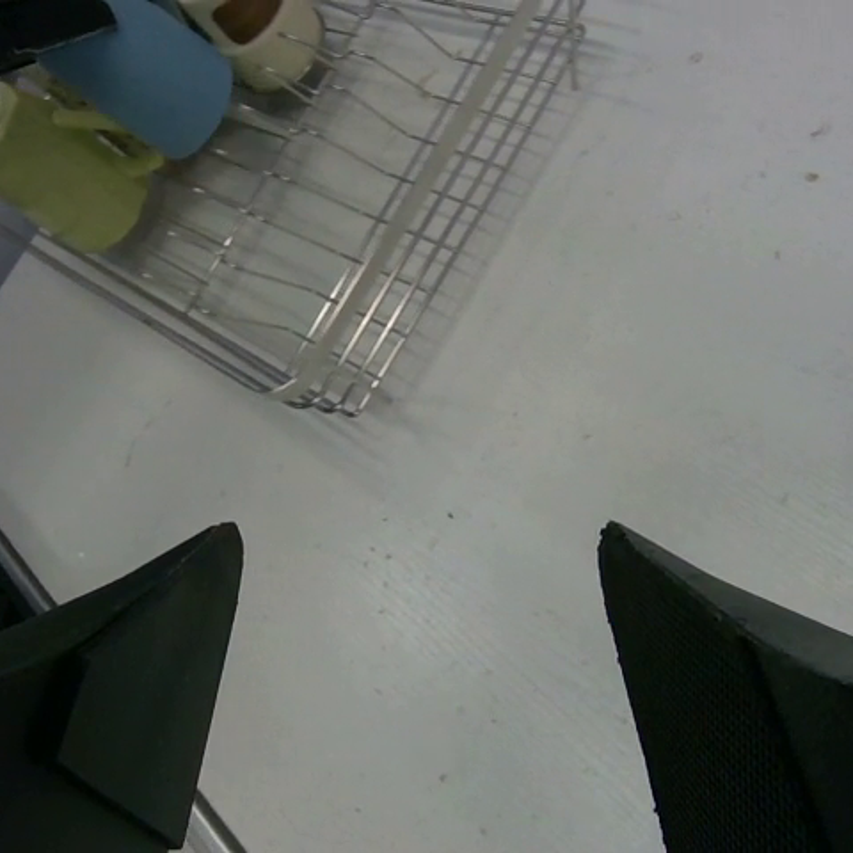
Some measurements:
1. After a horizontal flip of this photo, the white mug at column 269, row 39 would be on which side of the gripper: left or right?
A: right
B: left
A
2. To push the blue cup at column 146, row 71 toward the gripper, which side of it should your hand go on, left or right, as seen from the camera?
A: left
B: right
A
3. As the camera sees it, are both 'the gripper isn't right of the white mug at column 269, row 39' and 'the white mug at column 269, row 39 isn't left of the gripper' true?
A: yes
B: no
B
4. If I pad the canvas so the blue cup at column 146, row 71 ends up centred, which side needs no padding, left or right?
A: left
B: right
B
